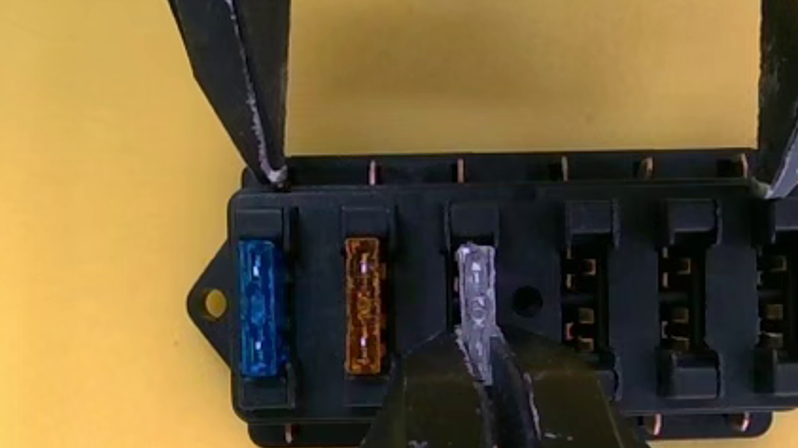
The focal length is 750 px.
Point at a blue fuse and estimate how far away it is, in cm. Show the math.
Location: (258, 259)
Edges: (260, 240), (263, 376)
Span in pixels = √((263 - 260)² + (376 - 240)²) = 136 px
Real span ≈ 2.0 cm
Depth = focal length × real span / span in pixels = 750 × 2.0 / 136 = 11.0 cm
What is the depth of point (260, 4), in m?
0.100
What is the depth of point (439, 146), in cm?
14.2
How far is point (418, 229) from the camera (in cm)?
11.6
